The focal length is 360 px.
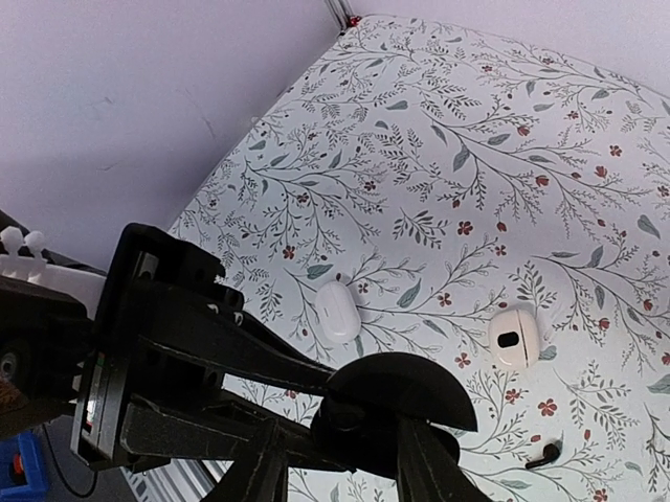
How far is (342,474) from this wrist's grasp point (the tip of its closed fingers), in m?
0.266

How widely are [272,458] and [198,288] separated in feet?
0.289

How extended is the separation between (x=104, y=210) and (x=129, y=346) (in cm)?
53.4

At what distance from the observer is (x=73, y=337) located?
7.5 centimetres

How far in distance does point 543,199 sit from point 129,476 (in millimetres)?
651

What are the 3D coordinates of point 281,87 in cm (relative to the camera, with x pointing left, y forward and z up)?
(10.8, 64.9, 31.8)

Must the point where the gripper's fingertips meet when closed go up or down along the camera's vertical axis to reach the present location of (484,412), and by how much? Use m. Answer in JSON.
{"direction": "down", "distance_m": 0.094}

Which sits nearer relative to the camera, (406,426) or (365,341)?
(406,426)

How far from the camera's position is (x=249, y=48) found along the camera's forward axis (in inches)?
21.95

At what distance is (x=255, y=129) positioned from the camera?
565 mm

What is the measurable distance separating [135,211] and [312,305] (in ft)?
1.288

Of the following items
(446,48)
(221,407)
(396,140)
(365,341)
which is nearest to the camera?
(221,407)

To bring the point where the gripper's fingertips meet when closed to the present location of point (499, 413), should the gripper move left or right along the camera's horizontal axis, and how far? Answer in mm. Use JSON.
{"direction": "right", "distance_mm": 144}

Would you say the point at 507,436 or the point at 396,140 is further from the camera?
the point at 396,140

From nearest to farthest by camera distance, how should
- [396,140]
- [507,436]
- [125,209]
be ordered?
[507,436] < [396,140] < [125,209]

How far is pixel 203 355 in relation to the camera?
0.106m

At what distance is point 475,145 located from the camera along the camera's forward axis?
39.0cm

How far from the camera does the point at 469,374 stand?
0.297 metres

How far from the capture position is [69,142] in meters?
0.422

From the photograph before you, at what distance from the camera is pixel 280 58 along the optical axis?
0.610 meters

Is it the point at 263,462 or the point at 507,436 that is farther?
the point at 507,436

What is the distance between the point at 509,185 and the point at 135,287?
36.4 centimetres

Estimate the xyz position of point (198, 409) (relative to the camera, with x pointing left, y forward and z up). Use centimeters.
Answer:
(4.8, 11.0, -5.6)

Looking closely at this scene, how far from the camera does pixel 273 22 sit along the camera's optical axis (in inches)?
21.94

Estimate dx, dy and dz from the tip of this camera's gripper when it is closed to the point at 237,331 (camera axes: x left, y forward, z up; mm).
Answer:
(34, 18, 26)

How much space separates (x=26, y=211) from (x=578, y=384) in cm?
74.3

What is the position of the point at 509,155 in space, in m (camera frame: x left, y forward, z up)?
(-0.198, 0.368, 0.107)
